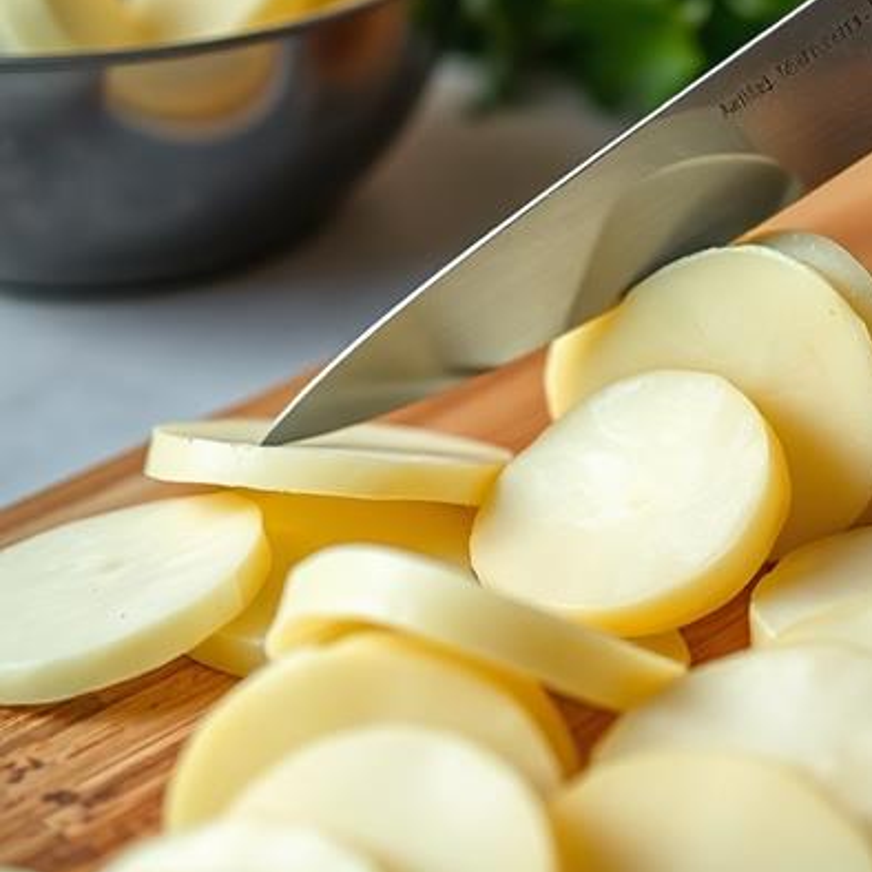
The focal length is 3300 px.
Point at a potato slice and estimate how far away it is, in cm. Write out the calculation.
Pixel: (461, 625)
Edges: (288, 580), (678, 678)
Size in pixels = sqrt((678 - 288)^2 + (678 - 580)^2) = 402 px
Real size: about 7.2 cm
Distance from the camera = focal length * real size / size in pixels = 3300 * 7.2 / 402 = 59.1 cm
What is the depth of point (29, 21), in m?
0.761
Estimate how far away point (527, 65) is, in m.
0.913
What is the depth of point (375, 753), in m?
0.570
